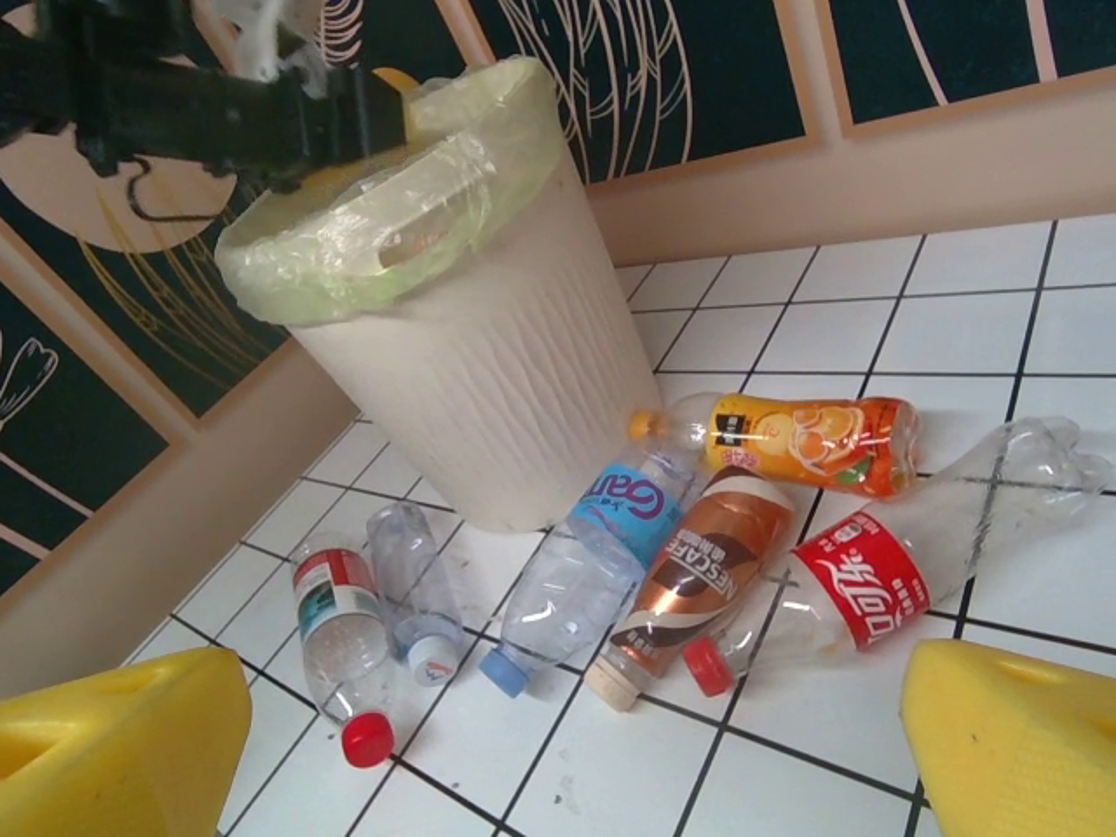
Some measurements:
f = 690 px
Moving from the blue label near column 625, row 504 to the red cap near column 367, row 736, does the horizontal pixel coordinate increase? no
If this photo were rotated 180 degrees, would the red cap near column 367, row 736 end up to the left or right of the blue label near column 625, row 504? right
